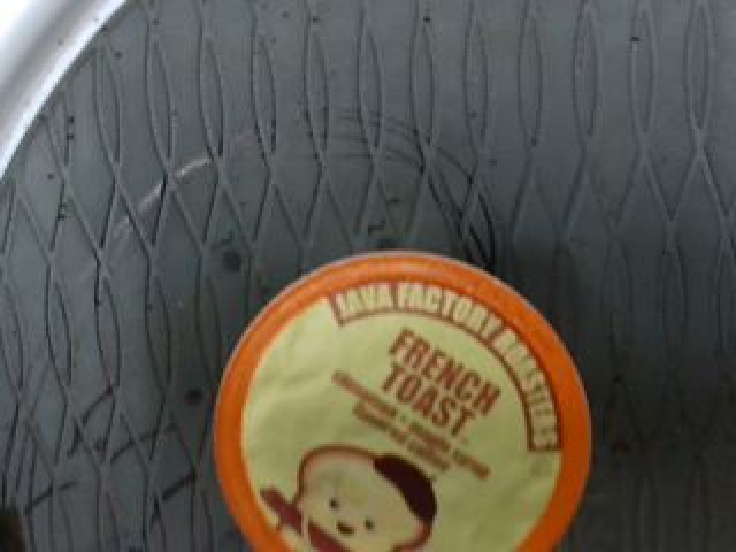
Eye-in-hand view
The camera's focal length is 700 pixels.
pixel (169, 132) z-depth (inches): 5
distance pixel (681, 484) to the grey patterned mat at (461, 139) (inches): 3
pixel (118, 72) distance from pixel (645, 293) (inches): 4
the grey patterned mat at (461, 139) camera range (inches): 5
